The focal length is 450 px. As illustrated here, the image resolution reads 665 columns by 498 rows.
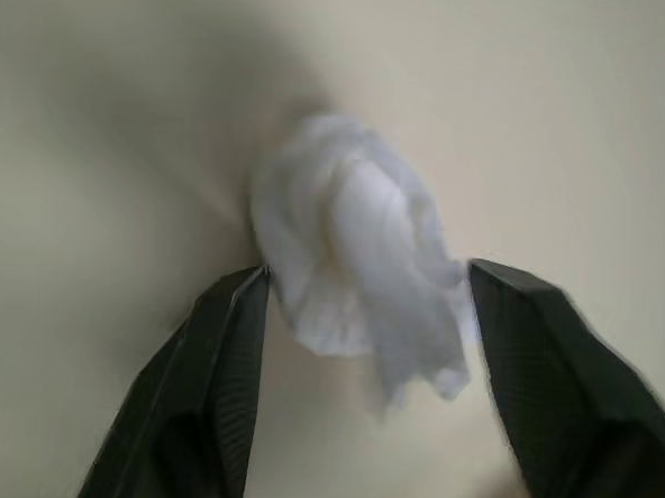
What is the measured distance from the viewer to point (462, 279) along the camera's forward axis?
10.0 centimetres

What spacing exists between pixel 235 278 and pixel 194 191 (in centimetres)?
2.4

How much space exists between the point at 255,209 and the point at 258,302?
0.077 ft

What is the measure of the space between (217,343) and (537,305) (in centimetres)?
5.1

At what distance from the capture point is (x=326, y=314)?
97 millimetres

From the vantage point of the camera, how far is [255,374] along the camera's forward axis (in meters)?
0.081

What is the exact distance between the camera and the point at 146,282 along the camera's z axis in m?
0.089

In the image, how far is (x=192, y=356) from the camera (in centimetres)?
6.4

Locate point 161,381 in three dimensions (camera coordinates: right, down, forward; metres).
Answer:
(-0.024, 0.019, 0.061)

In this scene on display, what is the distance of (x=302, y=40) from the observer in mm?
119

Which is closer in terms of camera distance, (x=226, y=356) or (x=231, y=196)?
(x=226, y=356)

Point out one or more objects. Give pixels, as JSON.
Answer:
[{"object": "crumpled white tissue", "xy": [355, 249]}]

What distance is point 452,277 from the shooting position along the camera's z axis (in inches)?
3.90

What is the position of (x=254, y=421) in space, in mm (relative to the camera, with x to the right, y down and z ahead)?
(-14, 30, 78)

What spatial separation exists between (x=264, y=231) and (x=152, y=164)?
0.028m

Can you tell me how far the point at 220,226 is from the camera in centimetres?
9.7

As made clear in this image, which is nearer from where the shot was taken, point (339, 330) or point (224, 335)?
point (224, 335)
